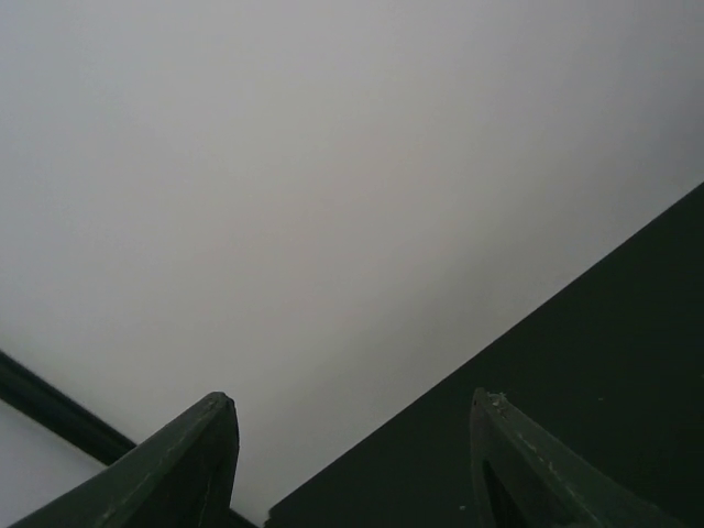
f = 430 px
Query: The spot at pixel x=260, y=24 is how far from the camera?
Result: 43.7 cm
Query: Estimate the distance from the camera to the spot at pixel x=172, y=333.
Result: 53.6 cm
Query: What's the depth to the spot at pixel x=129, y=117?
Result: 43.8 cm
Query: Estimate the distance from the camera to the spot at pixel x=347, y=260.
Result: 56.1 cm
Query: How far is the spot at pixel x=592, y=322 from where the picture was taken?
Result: 59.6 cm
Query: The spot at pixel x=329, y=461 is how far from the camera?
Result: 67.8 cm
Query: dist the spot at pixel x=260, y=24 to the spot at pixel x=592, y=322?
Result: 56.0 cm
